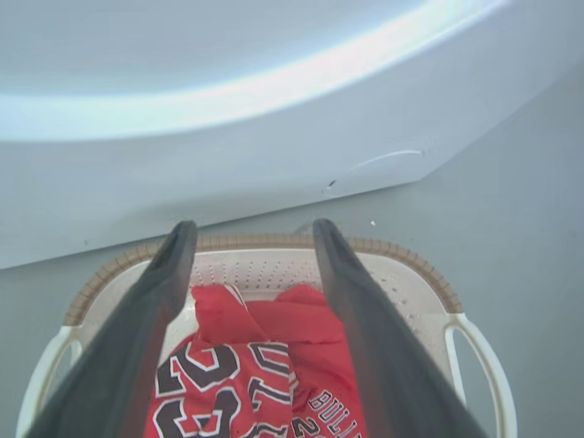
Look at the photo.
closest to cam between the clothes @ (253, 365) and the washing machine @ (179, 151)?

The washing machine.

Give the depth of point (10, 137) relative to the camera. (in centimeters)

About 14.1cm.

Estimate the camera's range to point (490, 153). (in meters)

About 0.512m.

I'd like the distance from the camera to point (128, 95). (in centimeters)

About 15.8cm.

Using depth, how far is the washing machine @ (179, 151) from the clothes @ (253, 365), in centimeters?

About 17.7cm.

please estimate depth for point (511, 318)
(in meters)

About 0.416m.

